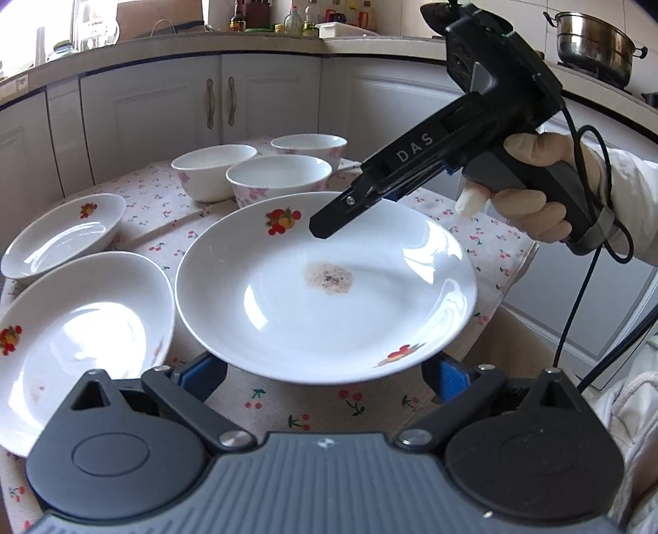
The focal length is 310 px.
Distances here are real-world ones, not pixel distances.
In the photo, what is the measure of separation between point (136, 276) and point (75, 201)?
25.2cm

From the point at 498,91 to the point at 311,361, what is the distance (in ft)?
0.580

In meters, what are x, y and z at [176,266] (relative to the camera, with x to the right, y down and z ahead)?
(-0.137, -0.008, 0.257)

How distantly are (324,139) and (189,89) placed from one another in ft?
1.573

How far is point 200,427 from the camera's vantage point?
0.209 feet

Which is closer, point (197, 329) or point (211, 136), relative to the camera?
point (197, 329)

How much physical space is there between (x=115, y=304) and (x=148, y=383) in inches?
6.82

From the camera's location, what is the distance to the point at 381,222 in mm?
214

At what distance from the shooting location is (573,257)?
0.585 metres

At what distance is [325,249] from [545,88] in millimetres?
181

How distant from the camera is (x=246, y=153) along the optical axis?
382 millimetres

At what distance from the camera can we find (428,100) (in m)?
0.697

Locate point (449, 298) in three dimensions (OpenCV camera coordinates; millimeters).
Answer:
(66, 12, 156)

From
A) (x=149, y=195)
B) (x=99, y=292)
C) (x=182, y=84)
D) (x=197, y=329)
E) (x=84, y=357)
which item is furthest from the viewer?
(x=182, y=84)

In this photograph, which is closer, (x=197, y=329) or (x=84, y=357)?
(x=197, y=329)

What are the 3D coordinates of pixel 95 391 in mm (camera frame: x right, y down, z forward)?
(-73, 37, 72)

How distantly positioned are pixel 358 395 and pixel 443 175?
0.763 meters

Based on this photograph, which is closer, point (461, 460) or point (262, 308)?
point (461, 460)

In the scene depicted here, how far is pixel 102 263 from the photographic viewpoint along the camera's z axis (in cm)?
20.4

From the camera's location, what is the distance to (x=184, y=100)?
2.105 feet

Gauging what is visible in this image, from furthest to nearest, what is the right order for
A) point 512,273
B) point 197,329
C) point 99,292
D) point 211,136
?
point 211,136 → point 512,273 → point 99,292 → point 197,329

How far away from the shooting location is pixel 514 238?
0.322 meters

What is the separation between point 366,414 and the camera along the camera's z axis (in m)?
0.155
